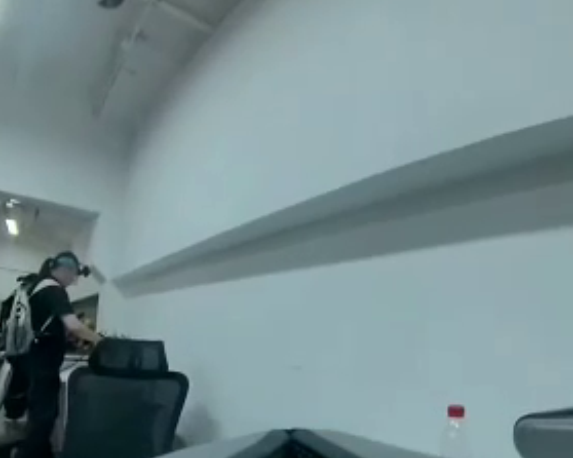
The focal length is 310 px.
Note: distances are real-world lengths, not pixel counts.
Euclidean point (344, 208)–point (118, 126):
3.02 m
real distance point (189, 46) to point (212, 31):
0.27 m
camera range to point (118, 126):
3.03 m
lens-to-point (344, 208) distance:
0.96 m
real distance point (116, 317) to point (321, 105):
2.59 m
